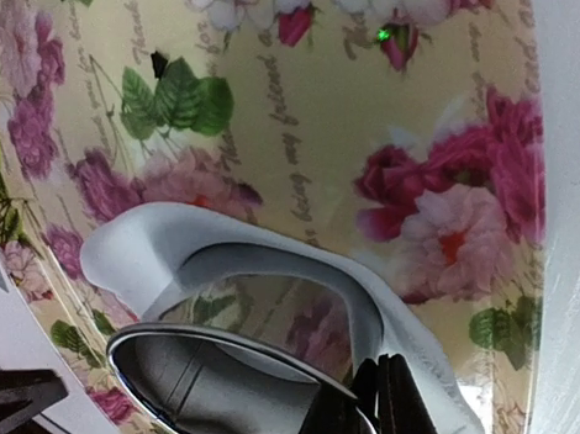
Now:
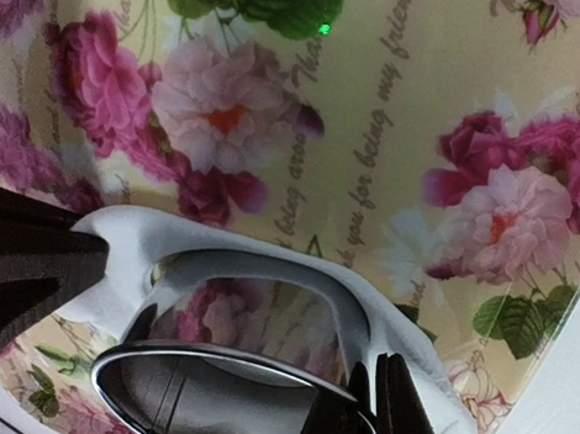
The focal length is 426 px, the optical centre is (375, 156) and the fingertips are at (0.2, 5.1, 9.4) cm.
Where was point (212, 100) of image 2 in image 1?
[181, 195]
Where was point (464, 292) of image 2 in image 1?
[446, 313]
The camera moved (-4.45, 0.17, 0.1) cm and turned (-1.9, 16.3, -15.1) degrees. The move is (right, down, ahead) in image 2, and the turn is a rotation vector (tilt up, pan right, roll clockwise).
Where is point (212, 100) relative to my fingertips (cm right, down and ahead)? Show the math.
Match in image 1: (181, 195)
Lens distortion: noticeable, but triangulation still works here
With the camera's turn undone = (181, 195) rotated by (1.9, -16.3, 15.1) degrees = (7, 107)
Disparity in x = 7 − 212 = -205 px
Pixels from centre = 7 − 375 = -368 px
Depth = (focal length × move right − pixels from centre × move ahead) ÷ disparity = (426 × (-4.45) − (-368) × 0.1) ÷ (-205) = (-1895.7 − (-36.8)) ÷ (-205) = -1858.9 ÷ (-205) = 9.1 cm
Right of the camera ≈ -3.7 cm
Down from the camera ≈ -1.3 cm
Offset = (right, down, depth) − fingertips = (-3.7, -1.3, 9.1) − (0.2, 5.1, 9.4) = (-3.9, -6.4, -0.3) cm
Between the fingers? no
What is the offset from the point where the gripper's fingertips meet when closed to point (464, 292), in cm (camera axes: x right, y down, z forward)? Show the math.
Match in image 1: (446, 313)
Lens distortion: small
With the camera's turn undone = (446, 313) rotated by (1.9, -16.3, 15.1) degrees = (284, 295)
Disparity in x = 284 − 464 = -180 px
Pixels from centre = 284 − 375 = -91 px
Depth = (focal length × move right − pixels from centre × move ahead) ÷ disparity = (426 × (-4.45) − (-91) × 0.1) ÷ (-180) = (-1895.7 − (-9.1)) ÷ (-180) = -1886.6 ÷ (-180) = 10.5 cm
Right of the camera ≈ 2.3 cm
Down from the camera ≈ 3.5 cm
Offset = (right, down, depth) − fingertips = (2.3, 3.5, 10.5) − (0.2, 5.1, 9.4) = (2.1, -1.6, 1.1) cm
Between the fingers? no
